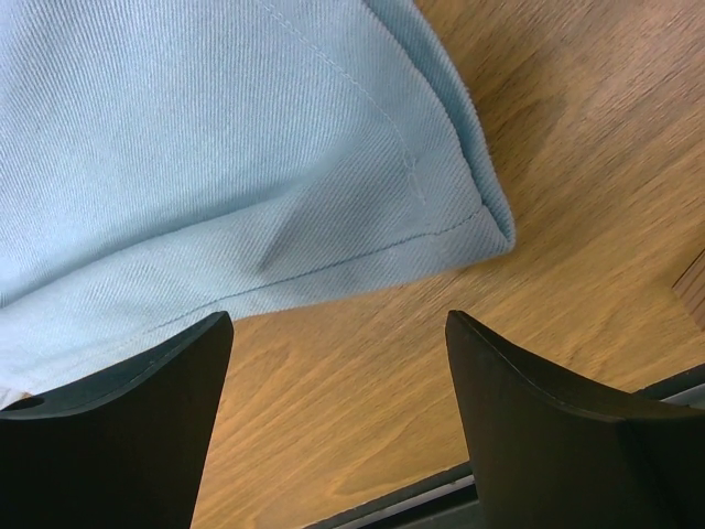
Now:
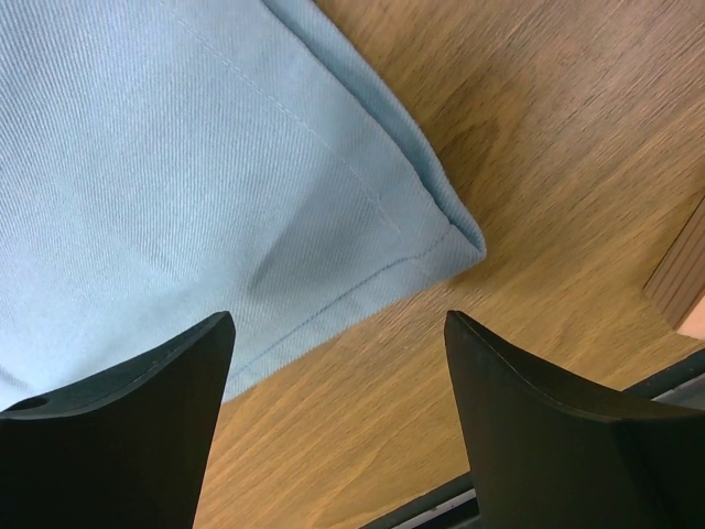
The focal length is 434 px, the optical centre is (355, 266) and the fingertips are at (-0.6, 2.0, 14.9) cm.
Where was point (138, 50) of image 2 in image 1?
out of view
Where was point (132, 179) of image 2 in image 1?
[169, 137]
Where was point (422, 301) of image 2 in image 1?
[466, 280]
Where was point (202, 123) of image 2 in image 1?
[242, 77]
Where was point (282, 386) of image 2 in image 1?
[314, 358]
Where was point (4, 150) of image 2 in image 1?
[42, 108]
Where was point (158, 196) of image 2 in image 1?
[195, 156]
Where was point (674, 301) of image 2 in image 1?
out of view
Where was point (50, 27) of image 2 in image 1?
out of view
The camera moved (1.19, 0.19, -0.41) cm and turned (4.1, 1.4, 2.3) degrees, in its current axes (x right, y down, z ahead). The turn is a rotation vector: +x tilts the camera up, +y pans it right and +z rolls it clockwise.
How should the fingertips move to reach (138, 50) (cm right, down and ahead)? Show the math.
Same point in image 1: out of view, so can't triangulate
Depth: about 13.7 cm
Right of the camera: about -7.0 cm
Down from the camera: about -6.9 cm
Offset = (right, down, depth) - fingertips = (-7.0, -6.9, 13.7) - (-0.6, 2.0, 14.9) = (-6.4, -8.9, -1.2) cm
If I closed now, would that point be between the fingertips? no
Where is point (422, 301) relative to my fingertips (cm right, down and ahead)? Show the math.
Same point in image 1: (466, 280)
Lens distortion: small
With the camera's turn undone = (466, 280) rotated by (-4.1, -1.4, -2.3) degrees = (456, 307)
Shift in x = 456 - 422 = 34 px
Pixels from centre = 456 - 355 = 101 px
Depth = (focal length * move right - pixels from centre * move ahead) / shift = (434 * 1.19 - 101 * (-0.41)) / 34 = (516.46 - (-41.41)) / 34 = 557.87 / 34 = 16.4 cm
Right of the camera = (x - centre x) * depth / focal length = (422 - 355) * 16.4 / 434 = 2.5 cm
Down from the camera = (y - centre y) * depth / focal length = (301 - 266) * 16.4 / 434 = 1.3 cm
Offset = (right, down, depth) - fingertips = (2.5, 1.3, 16.4) - (-0.6, 2.0, 14.9) = (3.1, -0.7, 1.5) cm
If I closed now, would that point be between the fingertips? maybe
